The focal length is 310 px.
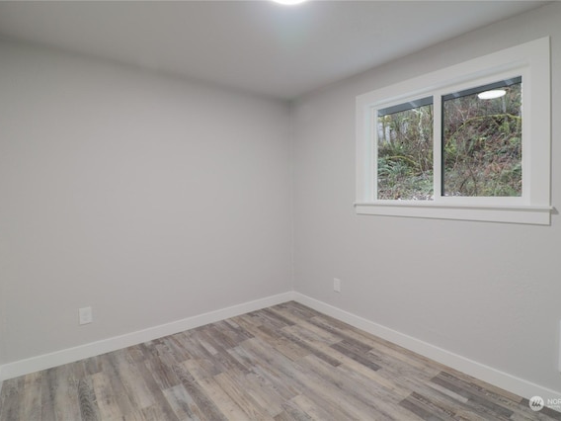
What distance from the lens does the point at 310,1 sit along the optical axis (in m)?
1.81

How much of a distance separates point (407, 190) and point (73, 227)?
277 cm

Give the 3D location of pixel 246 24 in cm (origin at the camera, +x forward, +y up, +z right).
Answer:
(205, 122, -22)

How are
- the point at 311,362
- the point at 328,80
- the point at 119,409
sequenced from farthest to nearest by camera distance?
the point at 328,80, the point at 311,362, the point at 119,409

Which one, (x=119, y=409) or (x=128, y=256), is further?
(x=128, y=256)

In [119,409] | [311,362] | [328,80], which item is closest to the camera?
[119,409]

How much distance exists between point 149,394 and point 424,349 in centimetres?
204

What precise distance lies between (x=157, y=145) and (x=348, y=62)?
1823mm

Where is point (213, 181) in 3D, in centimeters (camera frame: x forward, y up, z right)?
(320, 30, -68)

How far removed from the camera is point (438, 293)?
2.38 meters

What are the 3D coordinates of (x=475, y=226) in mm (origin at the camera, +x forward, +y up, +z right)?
(2160, -115, 1370)

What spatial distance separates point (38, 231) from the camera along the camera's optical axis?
235cm

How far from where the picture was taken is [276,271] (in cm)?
369

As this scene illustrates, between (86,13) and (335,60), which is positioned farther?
(335,60)

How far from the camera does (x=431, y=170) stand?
2.56m

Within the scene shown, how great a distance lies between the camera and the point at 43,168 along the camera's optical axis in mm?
2359

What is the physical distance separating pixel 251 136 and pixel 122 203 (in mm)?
1482

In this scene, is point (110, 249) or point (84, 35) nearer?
point (84, 35)

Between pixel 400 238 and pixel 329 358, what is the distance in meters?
1.13

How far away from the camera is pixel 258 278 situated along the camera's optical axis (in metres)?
3.54

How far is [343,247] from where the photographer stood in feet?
10.3

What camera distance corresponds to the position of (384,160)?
2892 mm

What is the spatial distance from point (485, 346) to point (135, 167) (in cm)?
304
